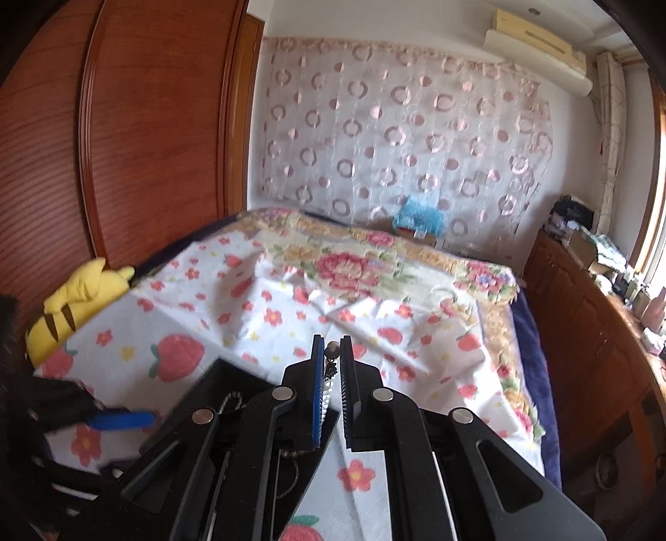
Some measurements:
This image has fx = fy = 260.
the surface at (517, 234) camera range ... 156.8 cm
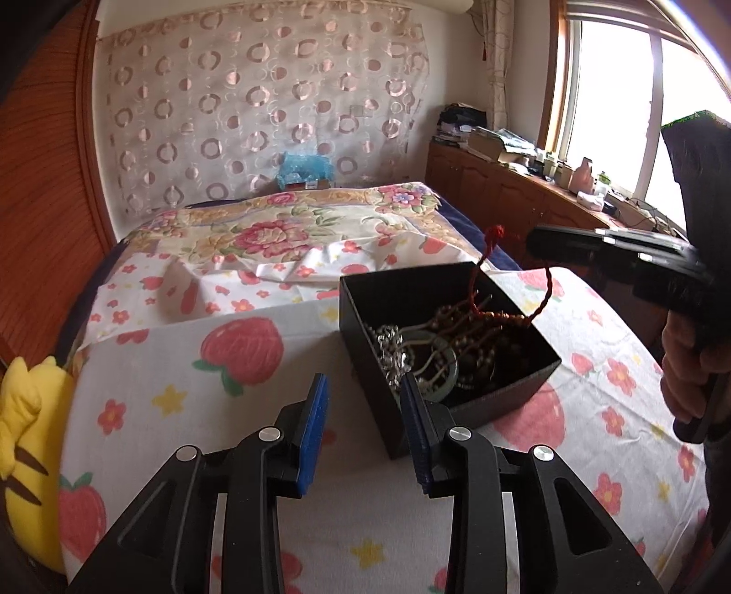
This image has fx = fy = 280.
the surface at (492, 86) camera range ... 136.8 cm
